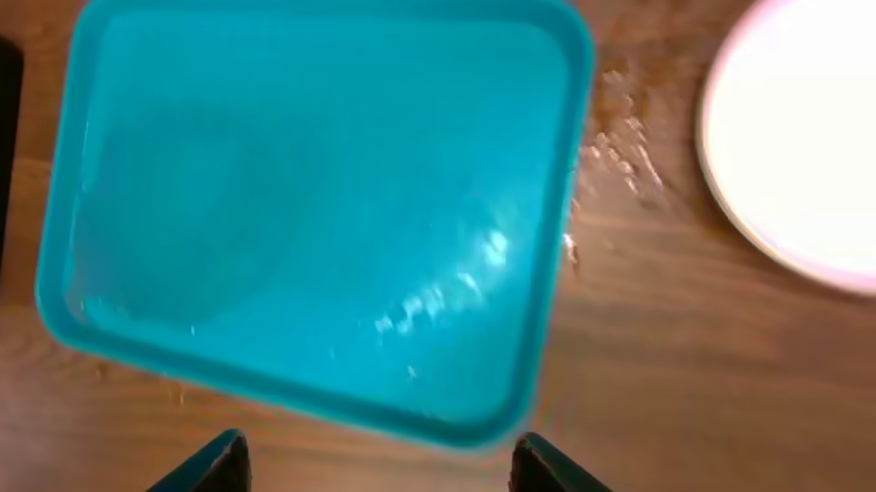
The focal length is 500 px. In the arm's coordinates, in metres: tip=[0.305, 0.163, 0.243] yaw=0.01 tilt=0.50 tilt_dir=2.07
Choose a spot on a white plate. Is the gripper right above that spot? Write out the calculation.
White plate: at (799, 147)
Spot straight below the gripper: (473, 330)
Gap right in the picture ≈ 0.182 m
Gap up in the picture ≈ 0.109 m
Picture right, in the arm's axes = (cos(yaw), sin(yaw)) = (cos(0.01), sin(0.01)) = (1.000, 0.010)
Picture up, in the arm's axes = (-sin(yaw), cos(yaw)) = (-0.010, 1.000)
Move = gap right * picture right + gap up * picture up = 0.182 * (1.000, 0.010) + 0.109 * (-0.010, 1.000) = (0.181, 0.111) m
New position = tip + move = (0.305, 0.163) + (0.181, 0.111) = (0.486, 0.274) m
Distance to move = sqrt(0.181^2 + 0.111^2) = 0.212 m
Lined up (within 0.02 m)? 0.212 >= 0.02, so no
